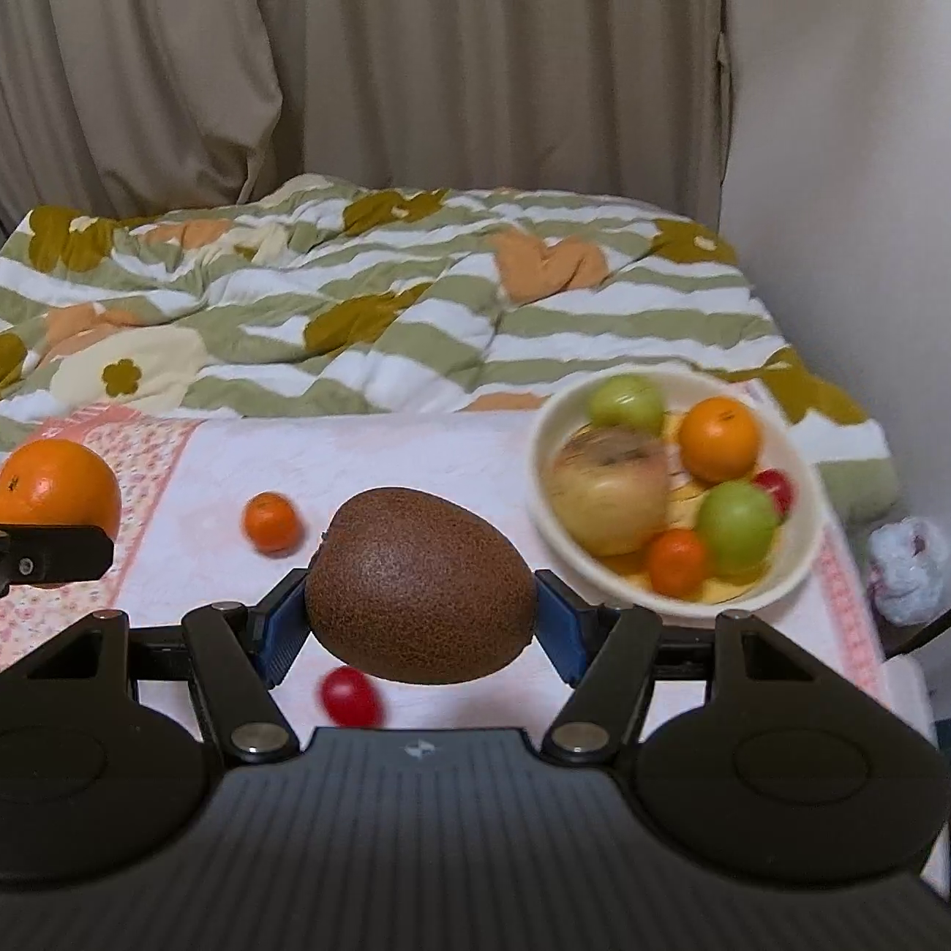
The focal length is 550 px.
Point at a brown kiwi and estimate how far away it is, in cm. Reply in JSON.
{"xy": [420, 586], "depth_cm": 11.6}
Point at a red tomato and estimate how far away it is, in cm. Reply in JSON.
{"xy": [349, 697], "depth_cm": 23.8}
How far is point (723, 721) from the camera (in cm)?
5.4
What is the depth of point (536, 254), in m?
0.878
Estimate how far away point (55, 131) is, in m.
1.087
